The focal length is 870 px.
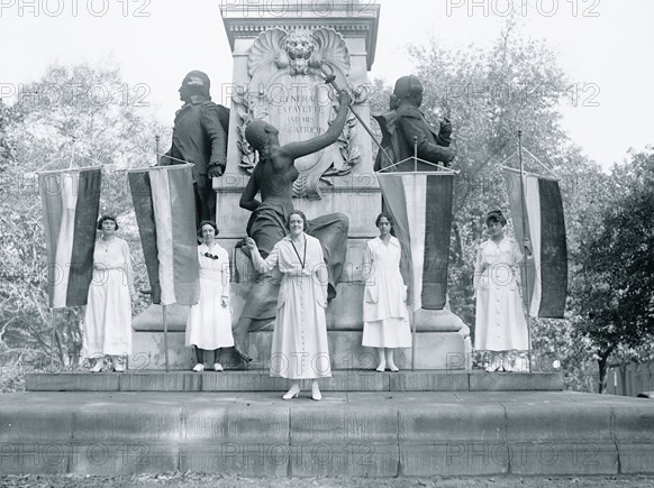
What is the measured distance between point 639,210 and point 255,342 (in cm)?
1118

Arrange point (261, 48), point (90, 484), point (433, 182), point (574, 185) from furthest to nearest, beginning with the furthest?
point (574, 185), point (261, 48), point (433, 182), point (90, 484)

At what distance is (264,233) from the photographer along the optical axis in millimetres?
11168

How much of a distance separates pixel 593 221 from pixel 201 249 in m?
16.9

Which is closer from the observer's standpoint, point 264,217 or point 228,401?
point 228,401

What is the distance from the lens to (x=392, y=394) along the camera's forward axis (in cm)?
950

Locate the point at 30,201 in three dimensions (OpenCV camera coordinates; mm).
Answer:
(-8937, -1289, 26310)

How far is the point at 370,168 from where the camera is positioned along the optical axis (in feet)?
41.4

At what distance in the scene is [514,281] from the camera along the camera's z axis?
11223 millimetres

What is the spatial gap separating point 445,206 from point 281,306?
2772 millimetres

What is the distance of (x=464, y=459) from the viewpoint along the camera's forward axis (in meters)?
7.77

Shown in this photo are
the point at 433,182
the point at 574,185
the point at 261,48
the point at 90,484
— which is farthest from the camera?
the point at 574,185

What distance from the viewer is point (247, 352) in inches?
436

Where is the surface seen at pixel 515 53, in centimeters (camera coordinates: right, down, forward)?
(645, -654, 2977)

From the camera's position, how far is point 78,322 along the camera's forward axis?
26.9m

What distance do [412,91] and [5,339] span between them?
848 inches

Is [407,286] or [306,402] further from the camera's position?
[407,286]

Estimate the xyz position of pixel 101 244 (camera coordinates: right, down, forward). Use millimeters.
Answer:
(-2947, 0, 11398)

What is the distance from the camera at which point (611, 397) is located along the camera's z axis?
370 inches

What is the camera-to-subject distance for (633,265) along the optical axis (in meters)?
19.0

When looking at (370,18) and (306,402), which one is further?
(370,18)

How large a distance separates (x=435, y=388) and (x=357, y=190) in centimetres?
366

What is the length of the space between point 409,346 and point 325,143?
9.26 ft
